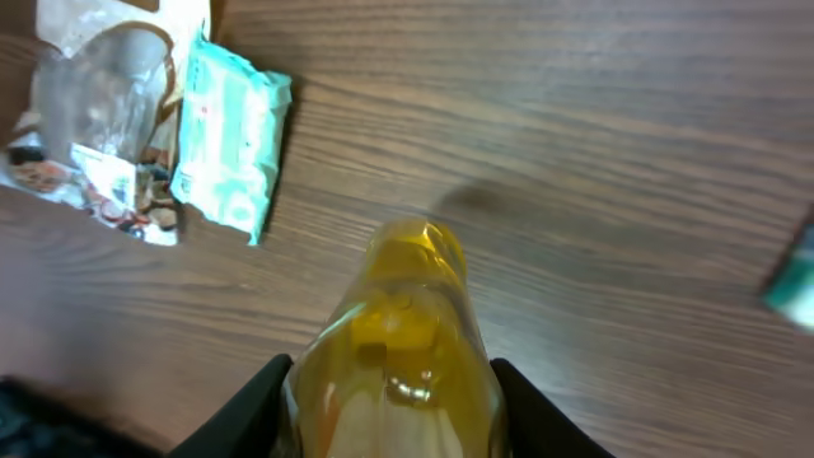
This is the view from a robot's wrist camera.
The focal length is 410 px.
Operator: Looking from the camera, should the label 'the teal packet @ [235, 96] is on the left of the yellow bottle @ [391, 388]' be rejected?
Robot: no
Operator: Seen from behind a backlit sign showing this photo, does the teal packet @ [235, 96] appear to the left or right of the yellow bottle @ [391, 388]?
Robot: right
Operator: Reading the image line by line, starting at the top like a page of text, which of the teal packet @ [235, 96] or the yellow bottle @ [391, 388] comes later?
Robot: the yellow bottle
Operator: If the lens is focused on the yellow bottle @ [391, 388], should I tell the photographer to turn the focus nearer or farther to sharpen the teal packet @ [235, 96]?
Robot: farther
